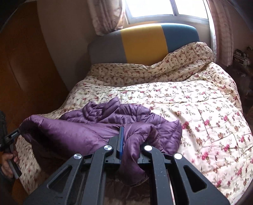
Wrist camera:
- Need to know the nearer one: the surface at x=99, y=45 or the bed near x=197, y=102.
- the bed near x=197, y=102
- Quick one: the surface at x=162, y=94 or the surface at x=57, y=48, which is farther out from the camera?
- the surface at x=57, y=48
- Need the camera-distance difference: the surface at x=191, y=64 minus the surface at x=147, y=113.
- 35.8cm
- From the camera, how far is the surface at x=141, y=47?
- 74.1cm
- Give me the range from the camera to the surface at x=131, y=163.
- 7.0cm
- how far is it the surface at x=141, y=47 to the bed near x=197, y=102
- 66.4cm
